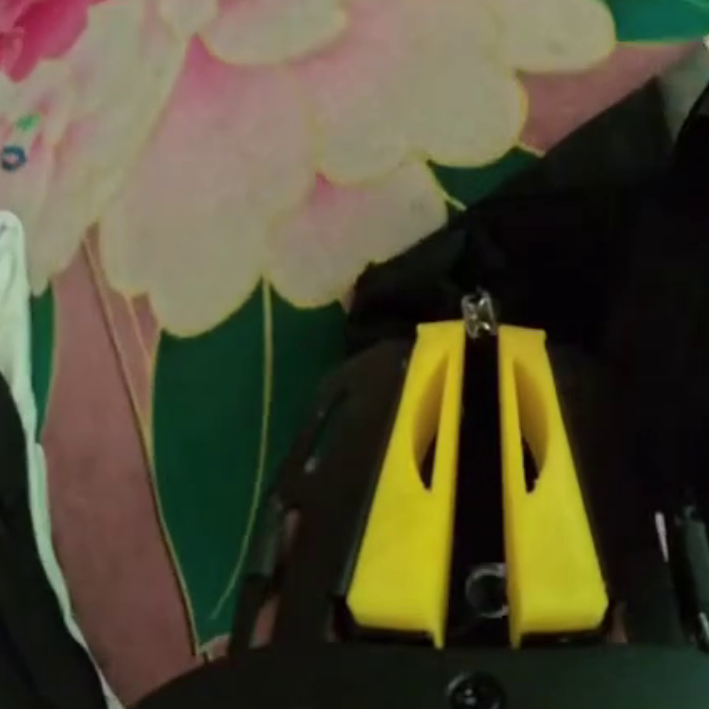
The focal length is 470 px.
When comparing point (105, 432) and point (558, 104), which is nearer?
point (558, 104)

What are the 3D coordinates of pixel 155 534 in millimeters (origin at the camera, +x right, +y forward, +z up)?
(-125, 270, -107)

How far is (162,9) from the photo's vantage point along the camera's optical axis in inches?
13.73

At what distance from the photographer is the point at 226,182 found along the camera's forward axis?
28.5 centimetres

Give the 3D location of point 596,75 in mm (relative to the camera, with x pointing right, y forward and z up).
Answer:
(129, 214, 161)

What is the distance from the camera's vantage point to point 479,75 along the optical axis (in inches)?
9.36

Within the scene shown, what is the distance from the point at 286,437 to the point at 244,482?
0.120ft

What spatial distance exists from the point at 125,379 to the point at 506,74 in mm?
295

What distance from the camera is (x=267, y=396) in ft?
0.829

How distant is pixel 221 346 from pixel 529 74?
0.770ft

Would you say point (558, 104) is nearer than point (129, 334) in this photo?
Yes

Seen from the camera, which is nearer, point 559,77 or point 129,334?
point 559,77

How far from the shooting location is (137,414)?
0.284 meters

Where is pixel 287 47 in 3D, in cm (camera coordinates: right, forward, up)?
(-5.7, 28.9, 20.8)

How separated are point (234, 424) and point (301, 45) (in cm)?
24.7

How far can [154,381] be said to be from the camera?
282mm

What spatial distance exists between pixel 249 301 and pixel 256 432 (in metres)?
0.072

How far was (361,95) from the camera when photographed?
0.859 ft

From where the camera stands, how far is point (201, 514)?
0.260 m

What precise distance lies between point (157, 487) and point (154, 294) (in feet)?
0.382

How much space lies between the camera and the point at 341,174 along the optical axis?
25.8 cm
